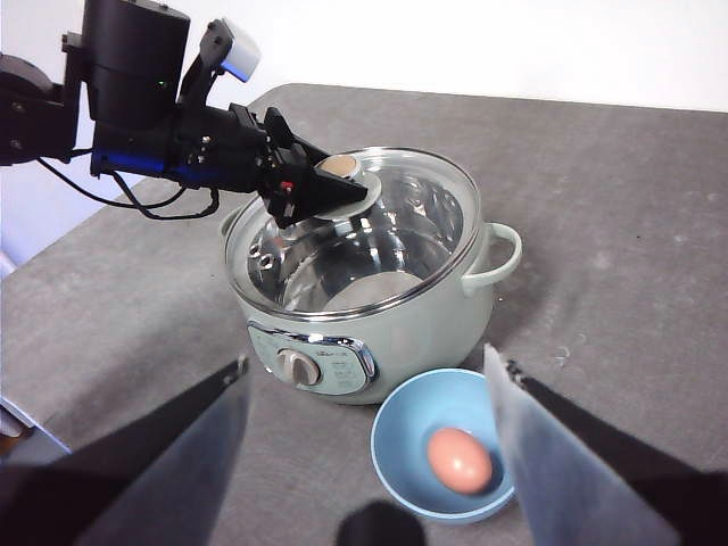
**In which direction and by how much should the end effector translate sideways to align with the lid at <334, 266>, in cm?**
It comes to 4.0 cm left.

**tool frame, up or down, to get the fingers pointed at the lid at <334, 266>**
Move the gripper down.

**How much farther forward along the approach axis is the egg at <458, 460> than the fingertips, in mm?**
I'd say 195 mm.

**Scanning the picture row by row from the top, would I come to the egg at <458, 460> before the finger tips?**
No.

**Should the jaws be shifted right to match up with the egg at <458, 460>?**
yes

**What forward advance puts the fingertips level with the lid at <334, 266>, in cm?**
About 39.6 cm.

